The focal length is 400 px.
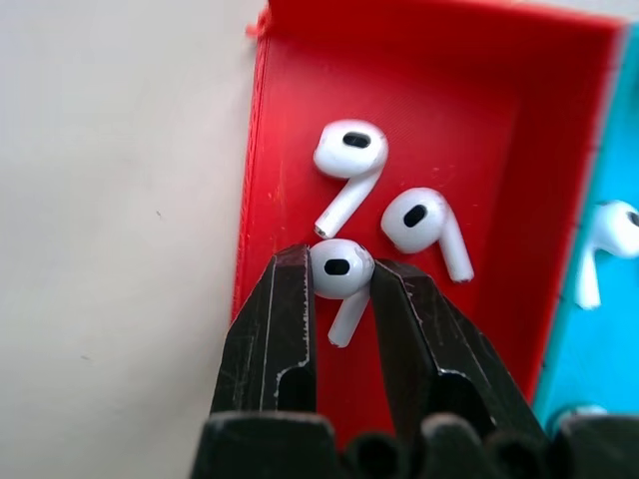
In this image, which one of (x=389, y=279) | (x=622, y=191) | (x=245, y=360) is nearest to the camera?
(x=245, y=360)

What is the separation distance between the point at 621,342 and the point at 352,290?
92 millimetres

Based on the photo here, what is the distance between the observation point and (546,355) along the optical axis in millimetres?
99

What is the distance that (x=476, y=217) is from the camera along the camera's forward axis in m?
0.120

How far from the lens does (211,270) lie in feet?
0.394

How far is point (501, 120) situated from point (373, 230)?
0.050m

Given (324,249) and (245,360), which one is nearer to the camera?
(245,360)

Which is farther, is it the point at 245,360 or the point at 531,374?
the point at 531,374

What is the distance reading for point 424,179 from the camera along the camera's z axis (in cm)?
11.8

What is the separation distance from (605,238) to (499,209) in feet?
0.092

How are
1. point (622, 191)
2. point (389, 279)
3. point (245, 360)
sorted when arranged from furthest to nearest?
point (622, 191) > point (389, 279) > point (245, 360)

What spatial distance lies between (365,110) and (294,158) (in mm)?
25

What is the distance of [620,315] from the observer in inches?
4.79

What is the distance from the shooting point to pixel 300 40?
0.369 feet

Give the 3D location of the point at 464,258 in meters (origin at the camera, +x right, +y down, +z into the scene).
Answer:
(0.044, 0.006, 0.116)

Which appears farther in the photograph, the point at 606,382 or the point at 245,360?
the point at 606,382

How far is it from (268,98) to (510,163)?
0.243 ft

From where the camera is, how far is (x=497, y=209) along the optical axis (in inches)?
4.68

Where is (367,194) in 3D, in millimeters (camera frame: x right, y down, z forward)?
(16, -14, 118)

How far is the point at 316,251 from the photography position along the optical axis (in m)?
0.100

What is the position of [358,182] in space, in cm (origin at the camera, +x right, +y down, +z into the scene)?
(1.2, -1.6, 11.3)

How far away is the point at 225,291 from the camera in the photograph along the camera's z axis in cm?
12.1

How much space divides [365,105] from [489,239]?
0.180 feet
